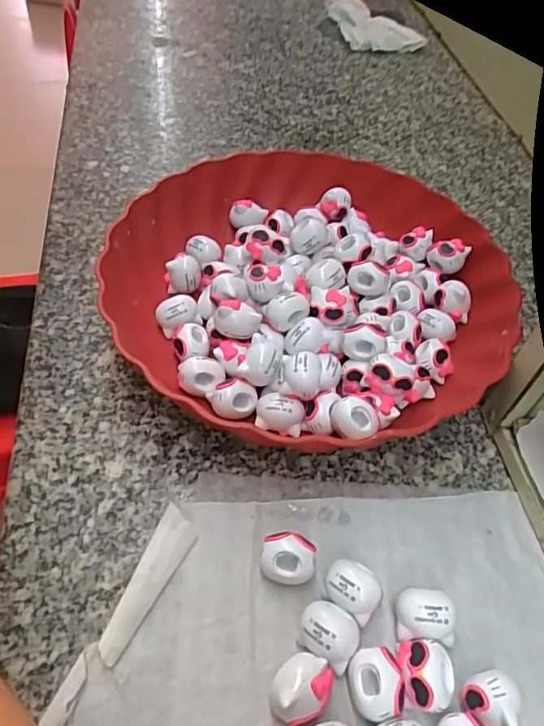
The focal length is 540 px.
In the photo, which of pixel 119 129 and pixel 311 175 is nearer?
pixel 311 175

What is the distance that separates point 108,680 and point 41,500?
0.091 m

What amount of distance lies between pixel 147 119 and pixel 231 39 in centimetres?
23.5

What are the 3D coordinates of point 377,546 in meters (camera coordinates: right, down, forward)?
(0.052, 0.090, 0.267)

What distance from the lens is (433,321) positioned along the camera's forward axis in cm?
34.3

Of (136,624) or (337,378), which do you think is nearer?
(136,624)

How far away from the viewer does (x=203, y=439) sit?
0.988 ft

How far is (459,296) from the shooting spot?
13.50 inches

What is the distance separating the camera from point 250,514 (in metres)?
0.271

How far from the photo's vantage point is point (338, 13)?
0.708 meters

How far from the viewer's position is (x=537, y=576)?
0.857ft

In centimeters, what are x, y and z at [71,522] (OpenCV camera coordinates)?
(-9.8, 7.8, 26.6)

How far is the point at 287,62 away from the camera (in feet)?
2.082

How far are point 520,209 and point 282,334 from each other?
0.923 feet

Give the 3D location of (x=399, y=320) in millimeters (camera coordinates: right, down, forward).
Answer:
(80, -27, 341)

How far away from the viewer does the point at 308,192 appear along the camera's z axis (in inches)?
16.59

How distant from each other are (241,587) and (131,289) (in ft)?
0.624

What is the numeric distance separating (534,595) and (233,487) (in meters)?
0.153

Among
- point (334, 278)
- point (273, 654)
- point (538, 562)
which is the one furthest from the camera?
point (334, 278)

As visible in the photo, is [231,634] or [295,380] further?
[295,380]

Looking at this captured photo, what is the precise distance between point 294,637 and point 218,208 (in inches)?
11.61

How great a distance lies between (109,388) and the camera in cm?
31.7

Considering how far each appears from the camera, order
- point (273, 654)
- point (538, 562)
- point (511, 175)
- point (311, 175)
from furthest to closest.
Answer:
point (511, 175) → point (311, 175) → point (538, 562) → point (273, 654)
